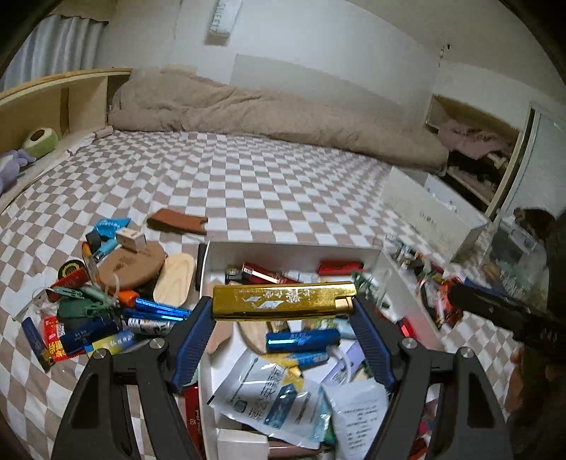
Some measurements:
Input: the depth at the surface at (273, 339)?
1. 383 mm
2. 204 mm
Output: 2
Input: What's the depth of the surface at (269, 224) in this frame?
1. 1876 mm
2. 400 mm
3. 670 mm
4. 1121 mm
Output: 2
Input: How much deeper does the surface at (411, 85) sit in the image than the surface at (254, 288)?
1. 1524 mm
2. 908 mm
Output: 2
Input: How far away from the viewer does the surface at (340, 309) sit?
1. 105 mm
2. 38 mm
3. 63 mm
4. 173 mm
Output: 1
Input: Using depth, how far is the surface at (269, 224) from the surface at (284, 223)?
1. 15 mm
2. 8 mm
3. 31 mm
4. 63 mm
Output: 3
